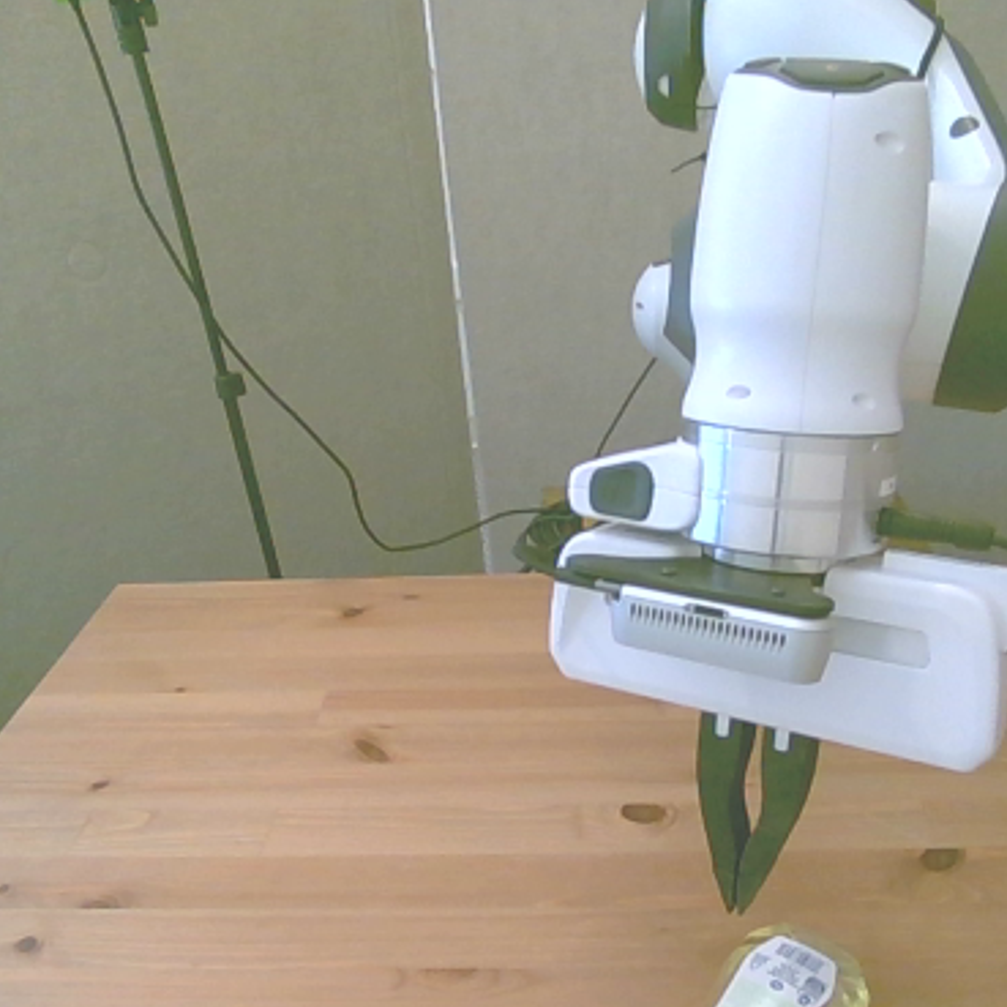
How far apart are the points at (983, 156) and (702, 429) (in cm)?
22.7
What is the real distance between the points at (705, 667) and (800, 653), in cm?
4.4
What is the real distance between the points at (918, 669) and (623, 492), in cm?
13.8
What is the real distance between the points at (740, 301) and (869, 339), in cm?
4.8
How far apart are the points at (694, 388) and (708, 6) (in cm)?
32.3
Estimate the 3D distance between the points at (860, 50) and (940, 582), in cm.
33.3
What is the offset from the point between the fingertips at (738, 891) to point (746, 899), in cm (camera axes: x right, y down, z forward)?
0.2, 0.1, -1.4
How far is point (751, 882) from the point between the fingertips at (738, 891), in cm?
1.9
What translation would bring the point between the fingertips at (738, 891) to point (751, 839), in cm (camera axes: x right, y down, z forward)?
0.3, -2.8, -2.3
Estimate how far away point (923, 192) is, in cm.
38.6
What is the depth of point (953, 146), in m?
0.527
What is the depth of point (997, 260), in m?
0.451
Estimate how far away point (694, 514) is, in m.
0.426
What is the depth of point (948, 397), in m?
0.487
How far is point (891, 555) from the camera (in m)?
0.428
